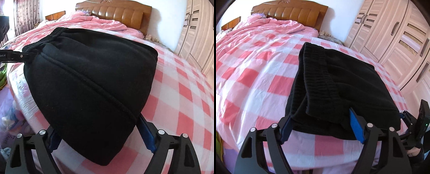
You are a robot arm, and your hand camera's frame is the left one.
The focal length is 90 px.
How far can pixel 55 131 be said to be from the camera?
0.074m

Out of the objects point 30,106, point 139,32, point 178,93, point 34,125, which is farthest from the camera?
point 139,32

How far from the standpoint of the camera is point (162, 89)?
0.194 m

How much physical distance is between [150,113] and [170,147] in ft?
0.326

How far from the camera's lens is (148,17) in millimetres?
1154

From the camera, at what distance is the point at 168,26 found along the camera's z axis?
3.608ft

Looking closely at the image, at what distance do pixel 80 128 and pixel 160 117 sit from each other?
146mm

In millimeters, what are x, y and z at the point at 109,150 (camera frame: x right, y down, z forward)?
(4, 68, 81)

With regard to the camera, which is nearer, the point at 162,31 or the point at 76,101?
the point at 76,101

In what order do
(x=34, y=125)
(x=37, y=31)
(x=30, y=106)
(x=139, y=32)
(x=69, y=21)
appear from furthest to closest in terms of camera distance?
(x=139, y=32) > (x=69, y=21) > (x=37, y=31) > (x=30, y=106) > (x=34, y=125)

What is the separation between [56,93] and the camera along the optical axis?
0.308 ft

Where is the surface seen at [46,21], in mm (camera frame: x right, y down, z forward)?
(-2175, -2435, 2138)

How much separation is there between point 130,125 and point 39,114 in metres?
0.153

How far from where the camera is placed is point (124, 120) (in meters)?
0.090

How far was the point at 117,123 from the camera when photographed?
0.290 ft

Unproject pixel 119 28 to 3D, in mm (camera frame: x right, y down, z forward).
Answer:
(176, -784, 1053)

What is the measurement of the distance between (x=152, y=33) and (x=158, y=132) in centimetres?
186.5

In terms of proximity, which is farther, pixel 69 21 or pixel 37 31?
pixel 69 21

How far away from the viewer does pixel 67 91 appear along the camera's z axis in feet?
0.317

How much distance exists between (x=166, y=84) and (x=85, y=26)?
38.81 inches

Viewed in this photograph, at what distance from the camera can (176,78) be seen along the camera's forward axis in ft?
0.771

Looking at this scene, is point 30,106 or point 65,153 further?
point 30,106

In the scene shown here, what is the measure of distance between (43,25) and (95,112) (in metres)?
1.557
